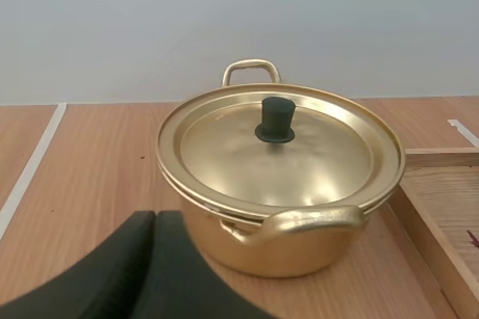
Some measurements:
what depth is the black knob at about 27.0 cm
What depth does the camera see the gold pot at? about 24.5 cm
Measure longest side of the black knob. about 3.1 cm
